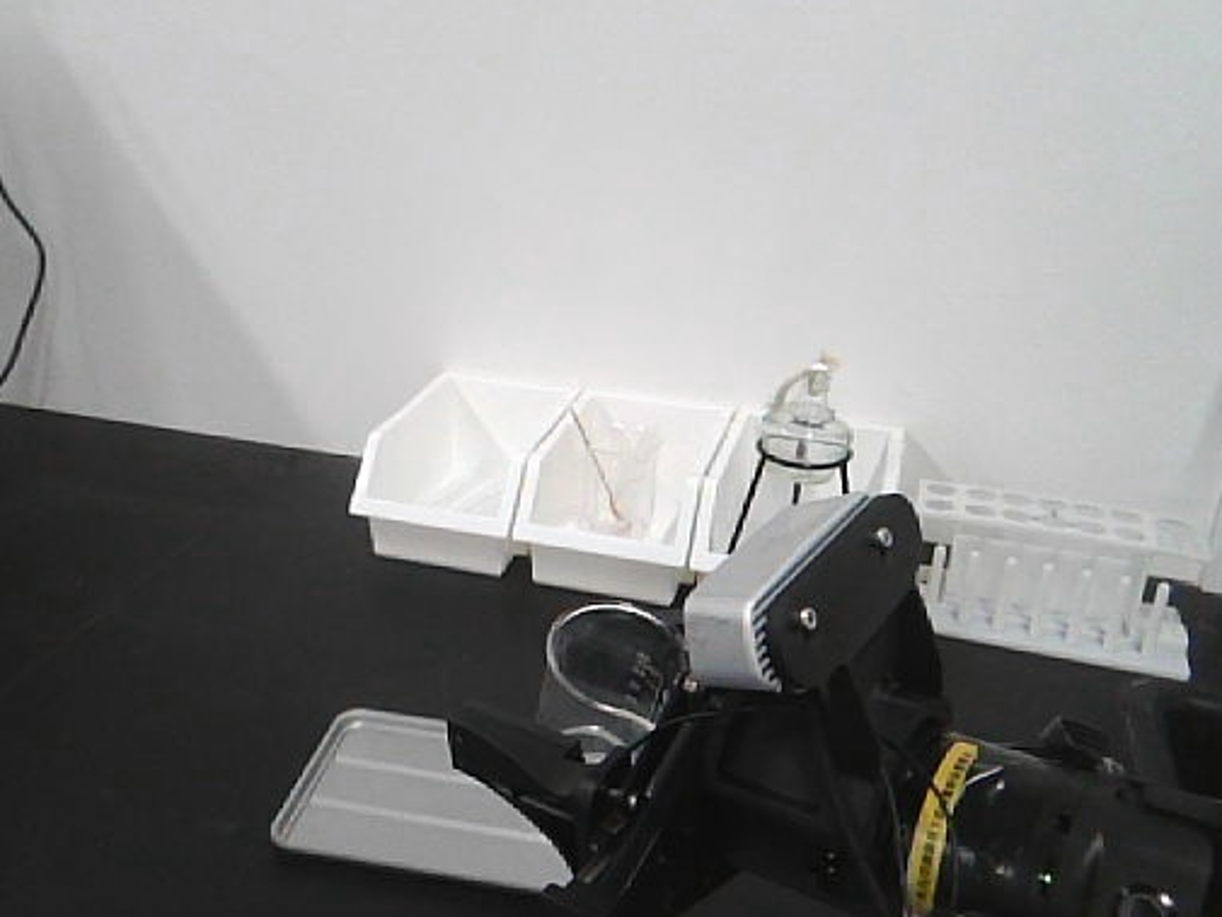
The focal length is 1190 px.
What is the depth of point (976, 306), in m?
1.08
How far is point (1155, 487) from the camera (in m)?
1.08
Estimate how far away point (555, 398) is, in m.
1.23
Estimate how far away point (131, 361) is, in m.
1.42
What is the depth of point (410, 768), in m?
0.84
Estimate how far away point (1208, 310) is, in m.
1.00
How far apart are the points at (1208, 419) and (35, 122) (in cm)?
124.1
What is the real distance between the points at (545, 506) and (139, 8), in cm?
69.7
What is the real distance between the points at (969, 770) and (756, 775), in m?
0.06
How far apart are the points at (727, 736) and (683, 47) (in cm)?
88.9
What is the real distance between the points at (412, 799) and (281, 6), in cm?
81.6
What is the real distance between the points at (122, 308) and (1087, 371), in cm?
103.2
